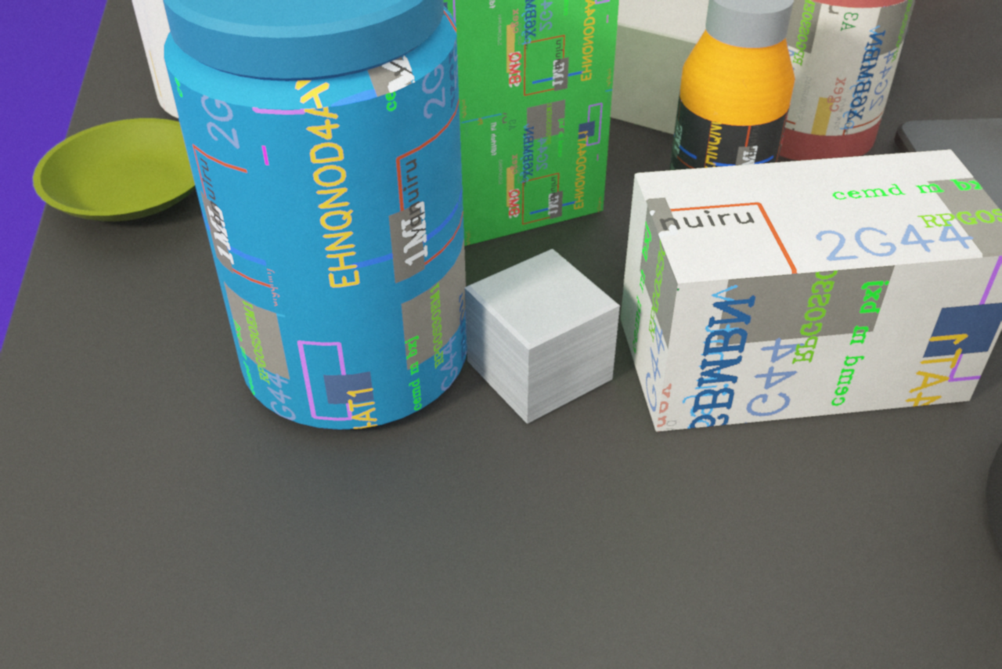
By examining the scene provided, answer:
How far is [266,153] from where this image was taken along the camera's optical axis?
0.270 m

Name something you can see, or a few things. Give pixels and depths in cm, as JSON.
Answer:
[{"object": "bowl", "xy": [117, 171], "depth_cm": 46.0}, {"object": "block", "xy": [541, 334], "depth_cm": 33.0}]

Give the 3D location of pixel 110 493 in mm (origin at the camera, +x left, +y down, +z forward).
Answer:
(127, 52, 330)

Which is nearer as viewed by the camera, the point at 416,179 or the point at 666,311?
the point at 416,179

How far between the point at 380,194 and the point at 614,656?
146 mm

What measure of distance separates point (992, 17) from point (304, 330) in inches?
18.41

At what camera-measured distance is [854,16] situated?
1.381ft

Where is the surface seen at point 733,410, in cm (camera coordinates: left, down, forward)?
(-7.9, 2.6, 34.6)

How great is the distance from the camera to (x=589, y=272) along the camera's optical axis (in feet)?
1.353

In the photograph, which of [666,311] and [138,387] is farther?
[138,387]

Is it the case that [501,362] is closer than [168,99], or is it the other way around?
[501,362]

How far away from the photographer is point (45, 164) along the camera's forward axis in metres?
0.446

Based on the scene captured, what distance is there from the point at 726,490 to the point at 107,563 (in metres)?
0.195

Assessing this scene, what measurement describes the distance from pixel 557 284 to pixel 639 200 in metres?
0.040

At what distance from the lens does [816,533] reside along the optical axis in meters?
0.318

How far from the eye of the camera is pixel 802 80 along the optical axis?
446mm

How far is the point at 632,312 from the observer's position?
1.211ft

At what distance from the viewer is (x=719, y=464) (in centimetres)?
33.8
